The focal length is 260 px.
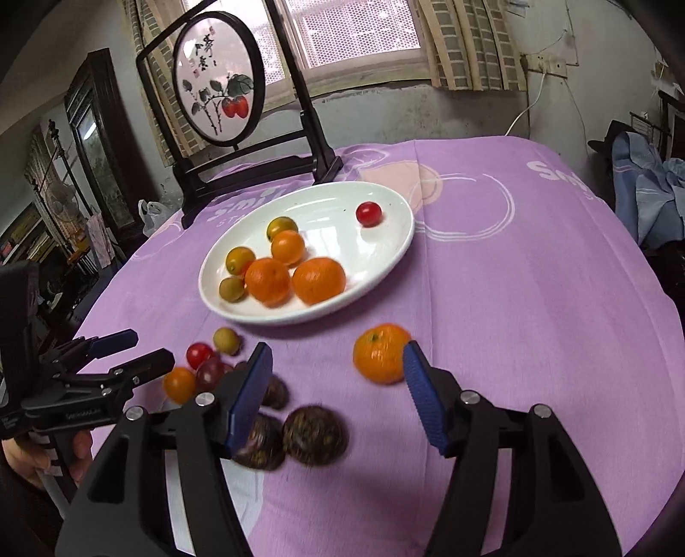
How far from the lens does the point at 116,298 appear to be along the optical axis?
0.367 m

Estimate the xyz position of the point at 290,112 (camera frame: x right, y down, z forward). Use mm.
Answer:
(-202, -693, 918)

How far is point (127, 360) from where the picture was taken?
25.3 centimetres

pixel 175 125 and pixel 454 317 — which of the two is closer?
pixel 454 317

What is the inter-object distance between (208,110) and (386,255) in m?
0.468

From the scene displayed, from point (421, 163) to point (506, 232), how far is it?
0.683 feet

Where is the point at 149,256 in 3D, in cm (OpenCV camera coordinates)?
(-39.1, -4.7, 44.0)

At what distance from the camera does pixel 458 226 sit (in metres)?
0.260

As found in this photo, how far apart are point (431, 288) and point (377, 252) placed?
0.250 ft

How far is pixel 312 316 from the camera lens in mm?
203

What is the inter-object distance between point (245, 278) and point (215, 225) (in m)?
0.266

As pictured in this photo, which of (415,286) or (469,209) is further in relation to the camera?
(469,209)

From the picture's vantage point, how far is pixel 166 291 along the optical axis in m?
0.336

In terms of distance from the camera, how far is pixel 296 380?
194 mm

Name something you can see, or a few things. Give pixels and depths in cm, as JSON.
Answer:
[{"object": "loose orange mandarin", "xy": [380, 351], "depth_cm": 16.3}]

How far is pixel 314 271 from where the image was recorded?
8.39 inches

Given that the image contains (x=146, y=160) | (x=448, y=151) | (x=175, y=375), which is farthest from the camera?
(x=146, y=160)

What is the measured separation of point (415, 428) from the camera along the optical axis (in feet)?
0.468
